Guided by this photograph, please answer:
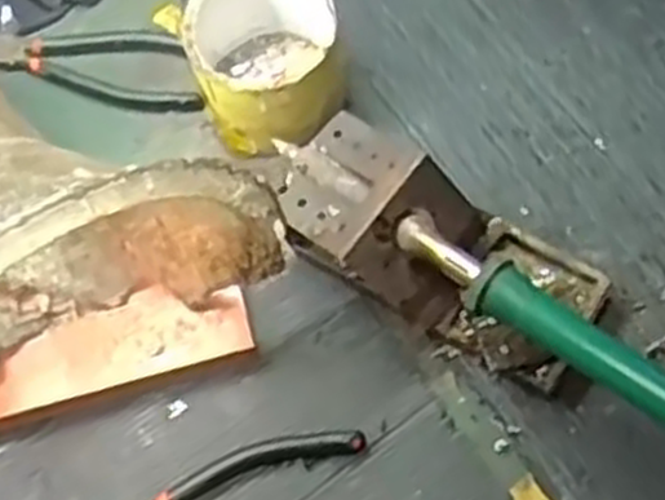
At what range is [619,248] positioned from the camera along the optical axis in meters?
0.565

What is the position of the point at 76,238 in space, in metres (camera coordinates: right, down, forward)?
(-0.131, -0.006, 0.559)

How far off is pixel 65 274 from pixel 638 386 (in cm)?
30.1

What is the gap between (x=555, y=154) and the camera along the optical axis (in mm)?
591

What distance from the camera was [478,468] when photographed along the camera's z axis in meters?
0.528

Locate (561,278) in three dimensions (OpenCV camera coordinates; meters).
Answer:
(0.123, 0.015, 0.547)

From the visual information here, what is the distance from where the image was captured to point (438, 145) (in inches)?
23.92

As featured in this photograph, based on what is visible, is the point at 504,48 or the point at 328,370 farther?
the point at 504,48

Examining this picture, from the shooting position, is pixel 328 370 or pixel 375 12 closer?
pixel 328 370

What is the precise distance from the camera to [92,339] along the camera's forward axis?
552 millimetres

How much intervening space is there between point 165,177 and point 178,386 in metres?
0.167

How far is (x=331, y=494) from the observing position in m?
0.522

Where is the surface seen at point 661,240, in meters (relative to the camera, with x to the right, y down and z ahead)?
(0.185, -0.005, 0.564)

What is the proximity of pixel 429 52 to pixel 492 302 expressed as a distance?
21.0 cm

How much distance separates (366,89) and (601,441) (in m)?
0.251

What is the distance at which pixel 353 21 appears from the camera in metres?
0.633

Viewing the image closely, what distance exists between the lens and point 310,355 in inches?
21.94

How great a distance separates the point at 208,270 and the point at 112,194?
5.59 inches

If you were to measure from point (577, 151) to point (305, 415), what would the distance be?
0.217 meters

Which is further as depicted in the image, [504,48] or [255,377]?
[504,48]

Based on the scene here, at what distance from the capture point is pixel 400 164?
1.709ft
